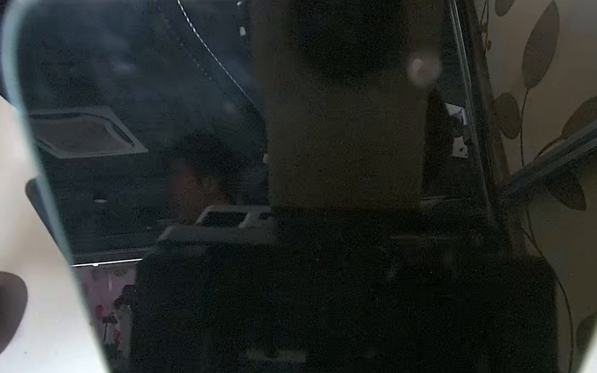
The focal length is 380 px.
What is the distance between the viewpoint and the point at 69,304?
35.6 centimetres

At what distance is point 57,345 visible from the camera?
0.340 metres

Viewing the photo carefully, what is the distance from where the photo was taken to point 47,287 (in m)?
0.371

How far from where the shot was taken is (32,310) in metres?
0.363
